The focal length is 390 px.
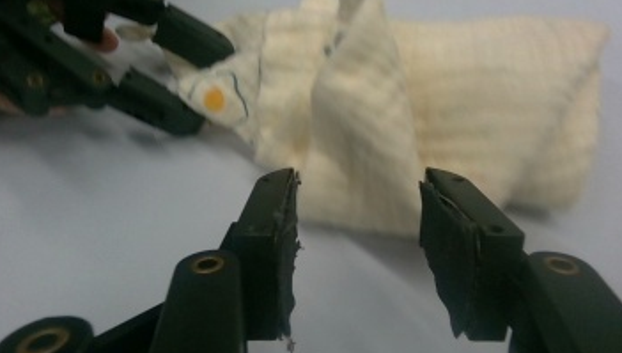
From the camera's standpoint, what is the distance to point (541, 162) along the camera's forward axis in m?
0.14

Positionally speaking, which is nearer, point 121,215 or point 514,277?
point 514,277

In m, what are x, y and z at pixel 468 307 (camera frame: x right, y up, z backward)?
(0.028, -0.024, -0.068)

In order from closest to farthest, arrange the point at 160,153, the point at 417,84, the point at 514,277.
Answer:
the point at 514,277 → the point at 417,84 → the point at 160,153

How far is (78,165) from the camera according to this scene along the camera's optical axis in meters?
0.20

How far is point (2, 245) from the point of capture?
179 millimetres

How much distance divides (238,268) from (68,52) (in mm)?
160

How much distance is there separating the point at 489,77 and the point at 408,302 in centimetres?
8.8

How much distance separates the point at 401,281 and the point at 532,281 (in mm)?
84

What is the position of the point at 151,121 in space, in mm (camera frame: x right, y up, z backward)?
(-78, 27, -193)

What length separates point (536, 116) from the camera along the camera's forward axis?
0.455 ft

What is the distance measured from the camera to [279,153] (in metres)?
0.15

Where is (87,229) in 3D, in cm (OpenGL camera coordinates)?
(-10.0, -2.4, -17.7)

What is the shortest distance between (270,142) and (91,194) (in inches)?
3.80

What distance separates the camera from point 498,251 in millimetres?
66

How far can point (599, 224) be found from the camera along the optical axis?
14.3 cm

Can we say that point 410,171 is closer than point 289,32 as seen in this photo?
Yes

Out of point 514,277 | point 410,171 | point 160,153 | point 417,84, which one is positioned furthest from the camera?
point 160,153

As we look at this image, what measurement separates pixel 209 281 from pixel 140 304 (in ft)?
0.36

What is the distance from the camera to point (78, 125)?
0.706 feet

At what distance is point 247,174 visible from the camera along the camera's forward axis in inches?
7.13

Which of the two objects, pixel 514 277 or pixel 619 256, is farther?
pixel 619 256

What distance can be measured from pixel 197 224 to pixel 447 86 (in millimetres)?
118
